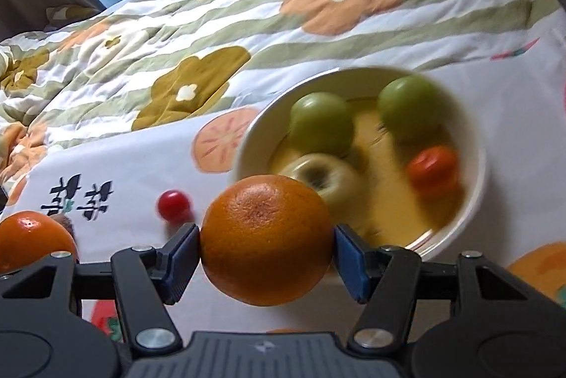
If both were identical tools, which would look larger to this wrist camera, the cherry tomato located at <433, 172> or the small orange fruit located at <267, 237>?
The small orange fruit.
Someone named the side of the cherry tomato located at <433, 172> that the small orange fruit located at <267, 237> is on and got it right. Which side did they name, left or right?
Left.
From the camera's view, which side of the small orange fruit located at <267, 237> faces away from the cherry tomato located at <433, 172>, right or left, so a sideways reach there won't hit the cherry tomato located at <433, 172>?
Left.
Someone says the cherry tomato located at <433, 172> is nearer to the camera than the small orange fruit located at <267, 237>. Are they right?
No.
